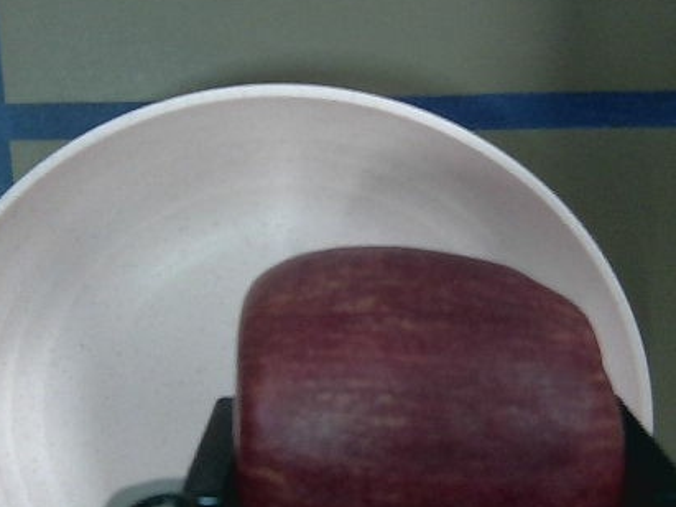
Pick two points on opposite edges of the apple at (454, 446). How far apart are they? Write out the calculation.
Real size ≈ 6.3 cm
Edges: (236, 446), (622, 446)
Size in pixels = 622 − 236 = 386 px
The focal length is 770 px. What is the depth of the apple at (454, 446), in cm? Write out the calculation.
Depth = focal length × real size ÷ size in pixels = 770 × 6.3 ÷ 386 = 12.6 cm
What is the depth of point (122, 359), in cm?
21.8
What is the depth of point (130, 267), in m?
0.210
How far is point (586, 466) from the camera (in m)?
0.122
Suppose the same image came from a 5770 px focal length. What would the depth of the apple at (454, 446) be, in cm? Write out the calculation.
Depth = focal length × real size ÷ size in pixels = 5770 × 6.3 ÷ 386 = 94.2 cm
